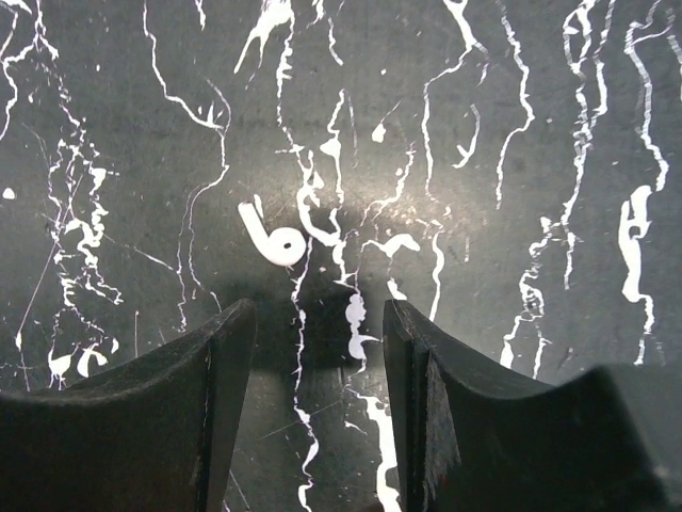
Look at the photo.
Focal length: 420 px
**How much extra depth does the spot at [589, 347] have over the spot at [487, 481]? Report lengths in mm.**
Roughly 130 millimetres

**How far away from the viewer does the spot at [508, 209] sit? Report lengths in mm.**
Roughly 184 millimetres

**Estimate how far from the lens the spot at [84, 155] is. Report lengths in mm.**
Roughly 172 millimetres

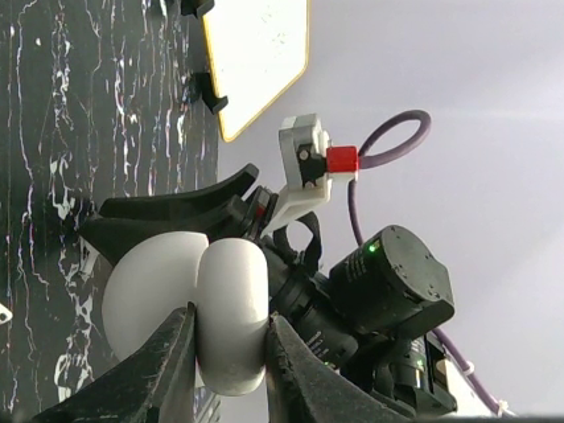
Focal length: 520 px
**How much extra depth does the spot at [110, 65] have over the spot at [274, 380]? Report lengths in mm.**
Roughly 304 millimetres

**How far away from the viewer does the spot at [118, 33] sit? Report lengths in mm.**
Roughly 425 millimetres

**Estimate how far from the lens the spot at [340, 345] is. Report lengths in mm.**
Roughly 361 millimetres

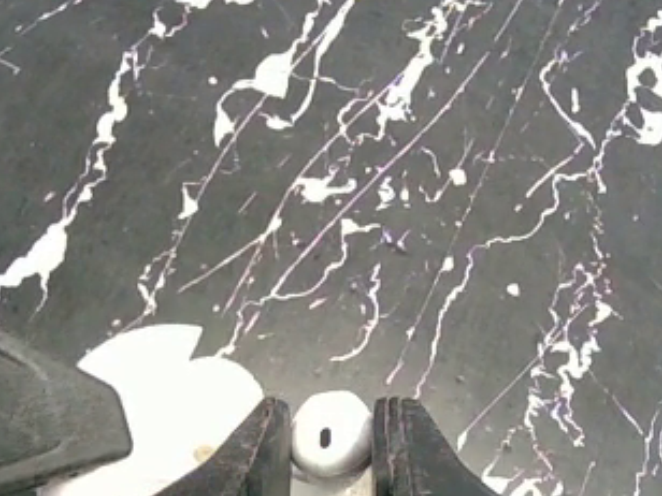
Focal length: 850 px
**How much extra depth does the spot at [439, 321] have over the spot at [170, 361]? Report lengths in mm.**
Roughly 147 millimetres

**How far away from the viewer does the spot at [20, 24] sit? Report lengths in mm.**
Roughly 319 millimetres

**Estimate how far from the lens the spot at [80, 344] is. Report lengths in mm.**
Roughly 284 millimetres

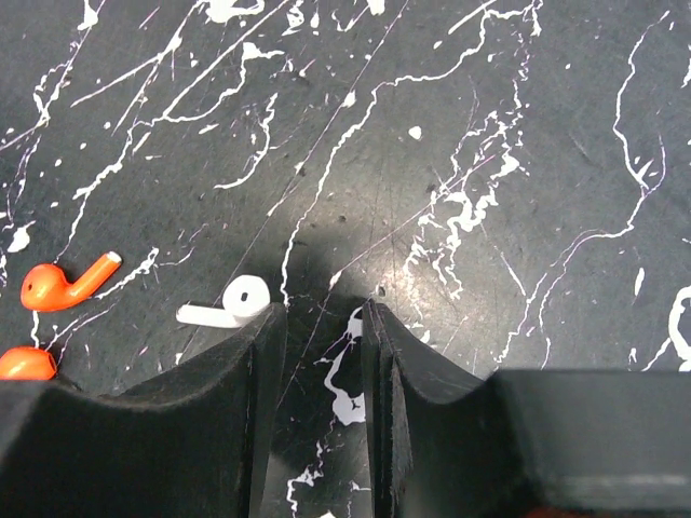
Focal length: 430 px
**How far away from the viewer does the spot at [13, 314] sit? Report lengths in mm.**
Roughly 149 millimetres

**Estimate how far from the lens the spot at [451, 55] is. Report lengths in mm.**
Roughly 156 millimetres

